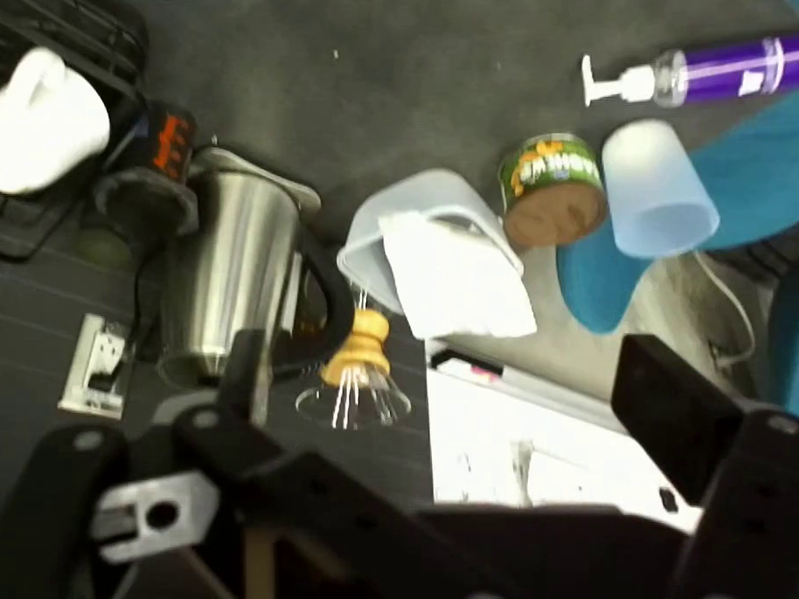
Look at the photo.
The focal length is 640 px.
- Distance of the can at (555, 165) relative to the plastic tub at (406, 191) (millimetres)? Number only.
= 162
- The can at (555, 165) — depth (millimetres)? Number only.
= 662
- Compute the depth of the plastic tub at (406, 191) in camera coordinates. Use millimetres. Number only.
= 734
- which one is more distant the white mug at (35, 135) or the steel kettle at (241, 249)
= steel kettle
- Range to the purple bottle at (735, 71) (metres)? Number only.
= 0.567
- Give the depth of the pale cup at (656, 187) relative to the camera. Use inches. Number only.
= 24.5
